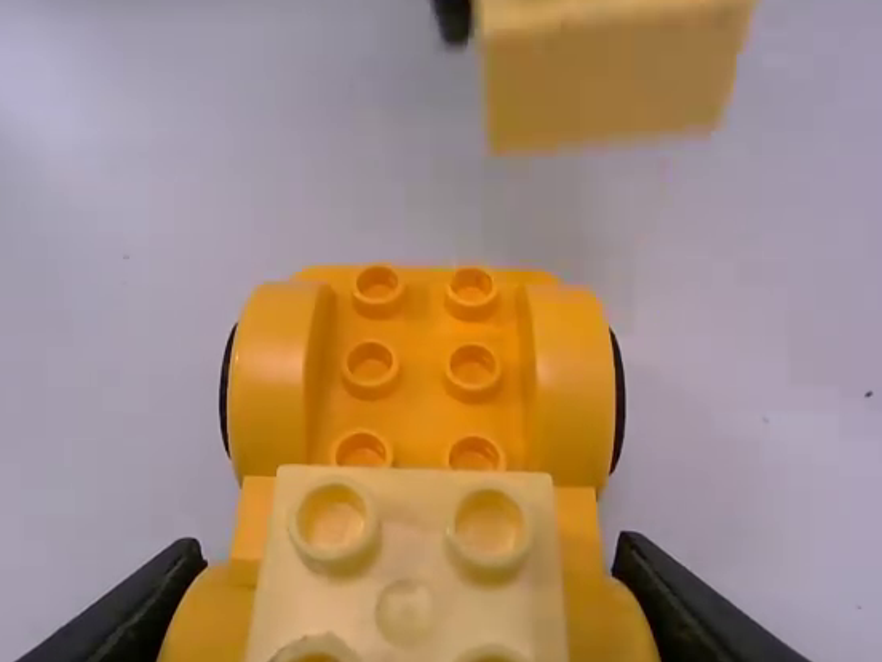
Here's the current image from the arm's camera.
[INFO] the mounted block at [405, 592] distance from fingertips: 3.1 centimeters.
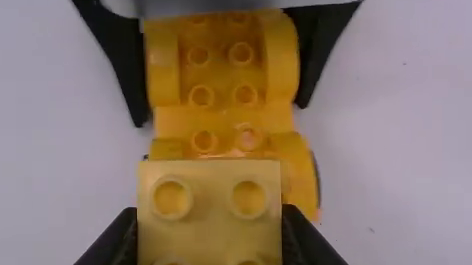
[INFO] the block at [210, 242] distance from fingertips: 0.7 centimeters.
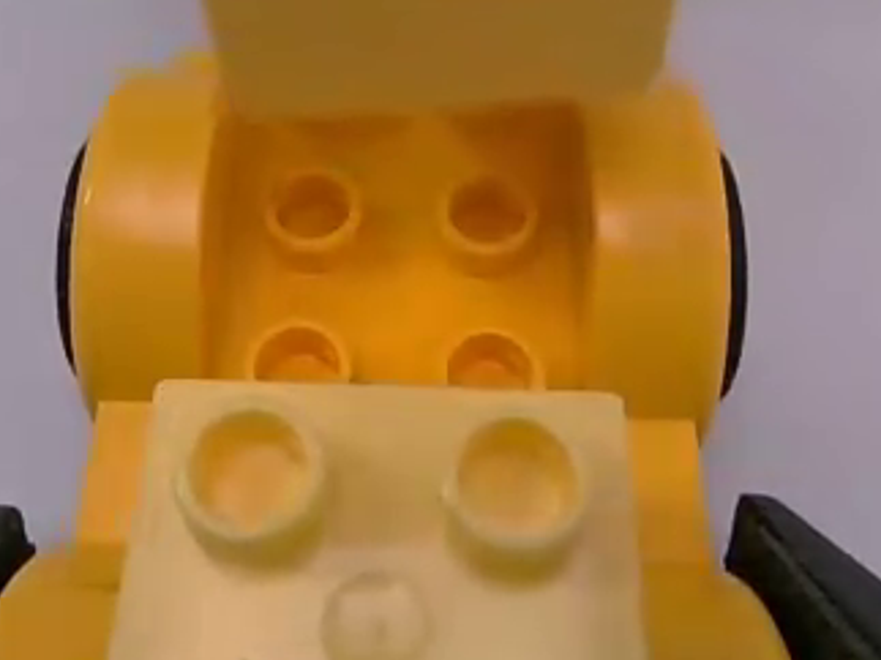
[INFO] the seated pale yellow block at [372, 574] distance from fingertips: 3.1 centimeters.
